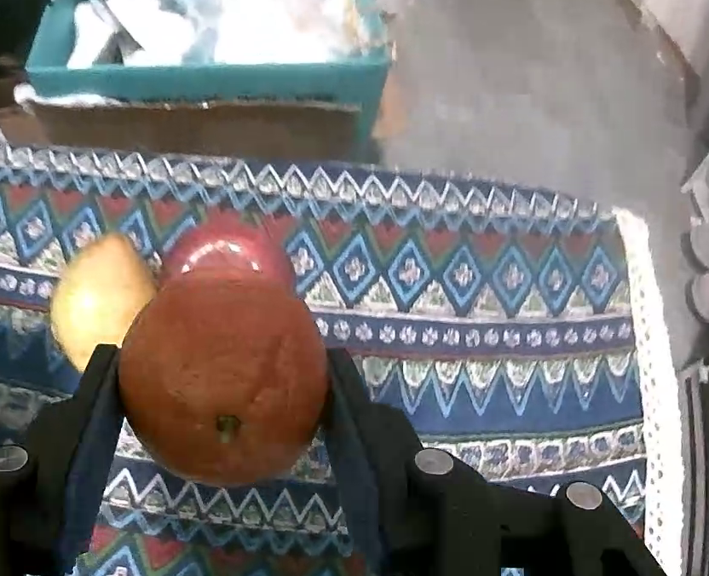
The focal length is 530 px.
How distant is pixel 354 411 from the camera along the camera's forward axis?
0.098 m

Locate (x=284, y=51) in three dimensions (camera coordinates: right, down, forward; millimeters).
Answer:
(-60, -223, 460)

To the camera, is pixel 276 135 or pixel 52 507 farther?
pixel 276 135

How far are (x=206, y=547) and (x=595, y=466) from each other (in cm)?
23.4

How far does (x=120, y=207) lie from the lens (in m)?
0.313

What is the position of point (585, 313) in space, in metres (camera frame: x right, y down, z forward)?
(0.165, 0.021, 0.346)

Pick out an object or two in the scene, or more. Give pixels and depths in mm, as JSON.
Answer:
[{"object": "yellow pear", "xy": [100, 300], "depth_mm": 241}, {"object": "teal crate", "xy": [209, 81], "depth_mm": 436}]

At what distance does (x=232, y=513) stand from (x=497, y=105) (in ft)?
3.184

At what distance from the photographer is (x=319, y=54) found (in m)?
0.465

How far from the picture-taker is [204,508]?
0.864ft

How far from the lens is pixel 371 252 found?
1.121 ft

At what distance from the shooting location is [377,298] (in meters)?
0.335

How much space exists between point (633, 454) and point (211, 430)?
1.010 feet

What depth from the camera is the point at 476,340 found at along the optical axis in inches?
13.17

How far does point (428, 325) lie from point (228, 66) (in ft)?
0.922

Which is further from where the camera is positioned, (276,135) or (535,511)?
(276,135)

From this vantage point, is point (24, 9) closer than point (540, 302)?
No

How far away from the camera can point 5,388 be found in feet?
0.852
